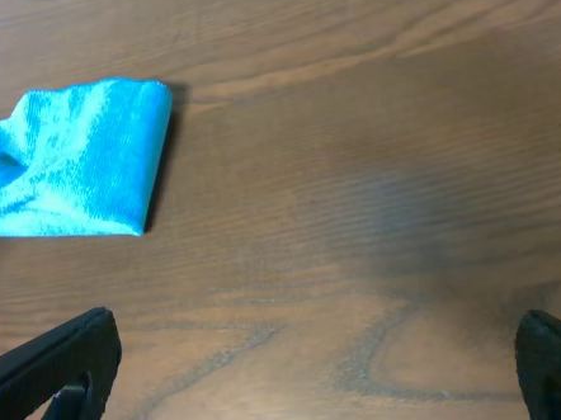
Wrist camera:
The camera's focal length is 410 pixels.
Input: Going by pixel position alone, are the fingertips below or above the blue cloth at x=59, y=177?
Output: below
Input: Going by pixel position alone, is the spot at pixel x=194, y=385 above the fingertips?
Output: no
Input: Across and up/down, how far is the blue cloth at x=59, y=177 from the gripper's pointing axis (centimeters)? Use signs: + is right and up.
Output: (-17.3, -3.7)
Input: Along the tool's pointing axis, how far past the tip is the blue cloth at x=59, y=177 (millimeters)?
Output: 184
